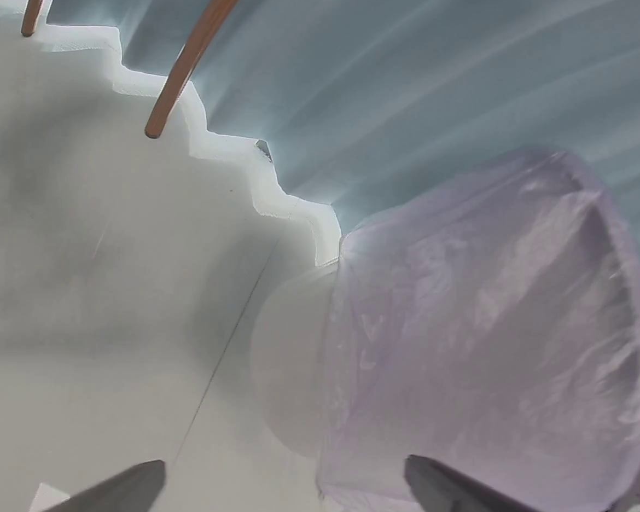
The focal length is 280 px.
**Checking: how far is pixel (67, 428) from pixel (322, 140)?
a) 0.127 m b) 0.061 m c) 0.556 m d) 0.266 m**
c

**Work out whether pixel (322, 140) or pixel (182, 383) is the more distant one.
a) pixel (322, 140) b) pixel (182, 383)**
a

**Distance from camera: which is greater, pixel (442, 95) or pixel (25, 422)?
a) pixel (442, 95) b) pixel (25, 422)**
a

